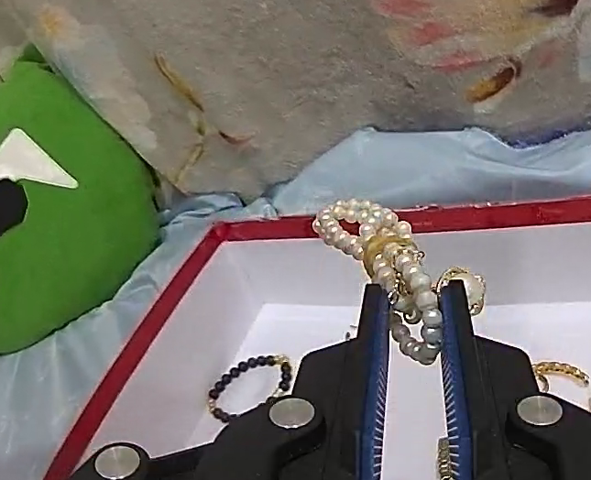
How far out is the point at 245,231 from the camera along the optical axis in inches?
17.17

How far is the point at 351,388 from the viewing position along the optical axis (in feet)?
0.292

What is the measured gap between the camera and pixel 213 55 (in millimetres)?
481

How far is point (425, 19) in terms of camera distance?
0.384 m

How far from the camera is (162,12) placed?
1.512 feet

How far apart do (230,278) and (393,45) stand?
22.5cm

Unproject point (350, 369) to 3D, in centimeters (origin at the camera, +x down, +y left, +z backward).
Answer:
(2.2, -0.9, -9.5)

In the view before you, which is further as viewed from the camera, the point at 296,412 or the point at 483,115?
the point at 483,115

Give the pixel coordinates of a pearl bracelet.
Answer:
(386, 254)

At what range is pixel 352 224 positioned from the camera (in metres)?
0.154

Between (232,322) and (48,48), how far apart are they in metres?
0.361

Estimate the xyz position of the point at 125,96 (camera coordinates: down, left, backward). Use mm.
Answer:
(-142, 181, -562)

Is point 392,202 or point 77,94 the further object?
point 77,94

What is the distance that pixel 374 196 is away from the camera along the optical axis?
45.3 cm

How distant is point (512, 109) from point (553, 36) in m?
0.078

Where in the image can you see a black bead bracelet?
(248, 382)

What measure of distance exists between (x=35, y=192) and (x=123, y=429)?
0.317 metres

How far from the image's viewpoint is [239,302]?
463mm

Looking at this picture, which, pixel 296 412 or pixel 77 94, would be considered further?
pixel 77 94
